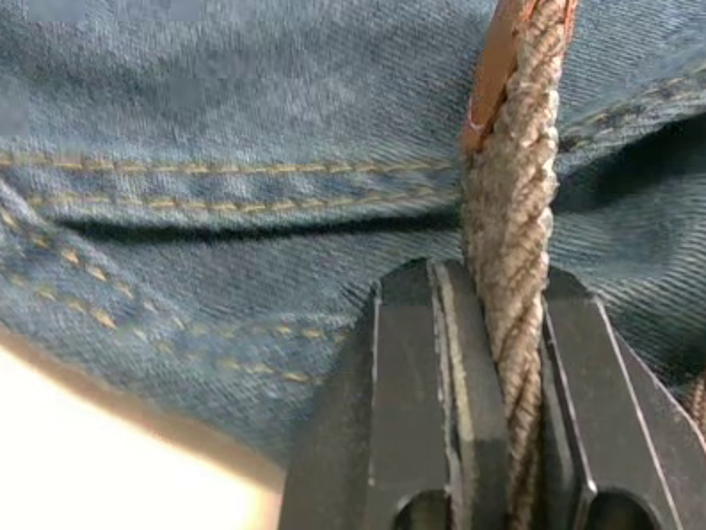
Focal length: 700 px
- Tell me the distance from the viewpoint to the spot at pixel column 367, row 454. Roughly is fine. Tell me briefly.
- It's 59 millimetres away.
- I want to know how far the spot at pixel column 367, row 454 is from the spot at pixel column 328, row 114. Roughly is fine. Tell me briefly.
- Roughly 66 millimetres.
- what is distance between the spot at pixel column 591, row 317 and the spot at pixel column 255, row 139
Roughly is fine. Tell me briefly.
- approx 61 millimetres
